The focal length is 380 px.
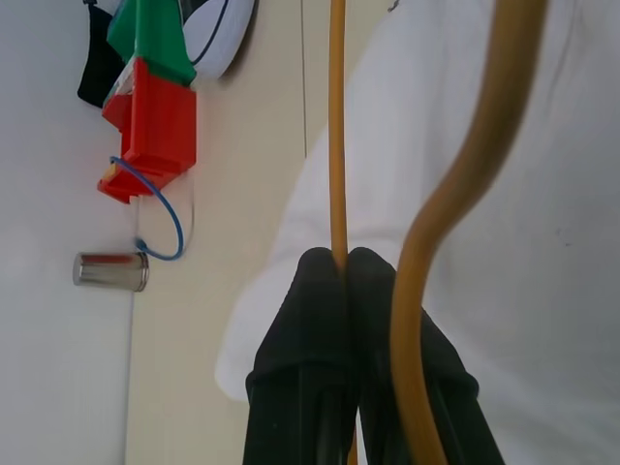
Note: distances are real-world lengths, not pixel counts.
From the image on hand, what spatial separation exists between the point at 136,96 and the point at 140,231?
8.86 inches

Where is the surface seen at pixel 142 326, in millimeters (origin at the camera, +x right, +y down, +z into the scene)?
(-233, 130, 529)

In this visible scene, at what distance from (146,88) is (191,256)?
0.635ft

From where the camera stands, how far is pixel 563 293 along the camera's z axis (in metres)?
0.15

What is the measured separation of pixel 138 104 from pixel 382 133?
0.976 ft

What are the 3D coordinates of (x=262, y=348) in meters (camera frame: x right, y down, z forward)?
(-0.008, 0.020, 0.066)

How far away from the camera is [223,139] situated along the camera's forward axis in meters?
0.40

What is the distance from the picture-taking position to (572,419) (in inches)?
5.57

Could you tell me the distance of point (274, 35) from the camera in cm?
34.6

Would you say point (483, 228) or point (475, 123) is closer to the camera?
point (475, 123)

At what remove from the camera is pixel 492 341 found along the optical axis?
0.17 meters

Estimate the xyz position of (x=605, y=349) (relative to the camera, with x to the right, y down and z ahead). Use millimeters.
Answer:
(107, 42, 135)

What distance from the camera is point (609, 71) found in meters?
0.14

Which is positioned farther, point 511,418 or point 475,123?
point 511,418

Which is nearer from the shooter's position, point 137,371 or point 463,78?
point 463,78

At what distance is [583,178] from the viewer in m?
0.14

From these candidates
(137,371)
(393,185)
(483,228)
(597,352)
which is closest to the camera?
(597,352)

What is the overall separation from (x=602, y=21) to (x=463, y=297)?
4.86 inches

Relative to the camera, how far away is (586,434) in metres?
0.14

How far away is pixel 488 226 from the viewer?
0.17 metres

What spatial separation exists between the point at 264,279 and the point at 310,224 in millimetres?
62

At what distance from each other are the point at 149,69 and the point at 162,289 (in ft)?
0.88

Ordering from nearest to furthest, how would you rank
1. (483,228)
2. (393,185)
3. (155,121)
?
1. (483,228)
2. (393,185)
3. (155,121)
